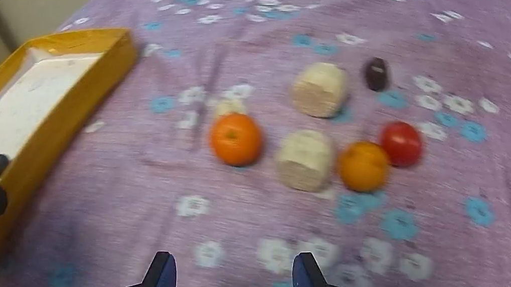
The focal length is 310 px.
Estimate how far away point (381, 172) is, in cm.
16.6
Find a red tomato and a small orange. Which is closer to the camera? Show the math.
Red tomato: pixel (402, 142), depth ≈ 17.2 cm
Small orange: pixel (237, 142), depth ≈ 19.5 cm
Compare the depths: 17.2 < 19.5
Answer: red tomato
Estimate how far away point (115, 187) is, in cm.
22.3
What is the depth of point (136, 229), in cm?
19.8
